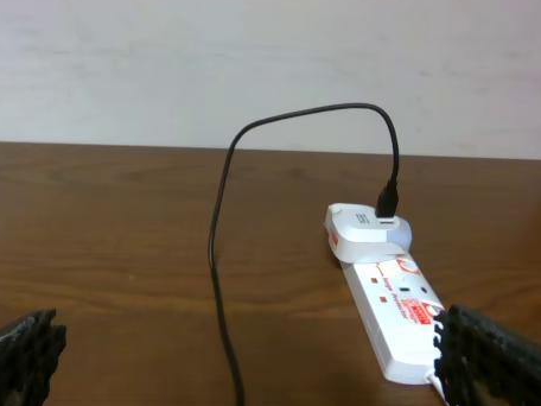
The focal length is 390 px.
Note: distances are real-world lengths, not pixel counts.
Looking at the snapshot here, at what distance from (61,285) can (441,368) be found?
1.100 ft

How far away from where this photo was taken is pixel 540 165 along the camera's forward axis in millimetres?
650

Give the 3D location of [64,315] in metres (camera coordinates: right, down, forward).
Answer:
(-0.171, 0.093, 0.306)

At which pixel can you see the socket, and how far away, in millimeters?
(399, 313), 305 millimeters

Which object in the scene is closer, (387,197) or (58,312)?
(58,312)

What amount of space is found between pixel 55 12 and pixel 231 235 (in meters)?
0.40

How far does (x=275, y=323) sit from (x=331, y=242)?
0.10 m

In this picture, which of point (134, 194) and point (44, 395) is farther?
point (134, 194)

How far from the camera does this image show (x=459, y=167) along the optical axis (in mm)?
620

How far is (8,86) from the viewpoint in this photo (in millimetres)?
541

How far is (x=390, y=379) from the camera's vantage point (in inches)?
11.09

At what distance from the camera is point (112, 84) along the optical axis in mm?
555

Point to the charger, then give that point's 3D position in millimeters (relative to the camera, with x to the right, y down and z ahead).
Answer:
(367, 233), at (84, 26, 344)

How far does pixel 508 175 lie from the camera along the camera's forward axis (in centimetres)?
60.9

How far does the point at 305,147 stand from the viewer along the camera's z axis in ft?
2.08

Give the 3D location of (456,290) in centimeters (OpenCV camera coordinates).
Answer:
(17.3, 8.2, 37.3)

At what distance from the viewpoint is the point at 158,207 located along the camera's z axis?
46.0 cm

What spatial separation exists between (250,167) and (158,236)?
20.6cm

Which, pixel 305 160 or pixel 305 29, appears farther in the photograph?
pixel 305 160
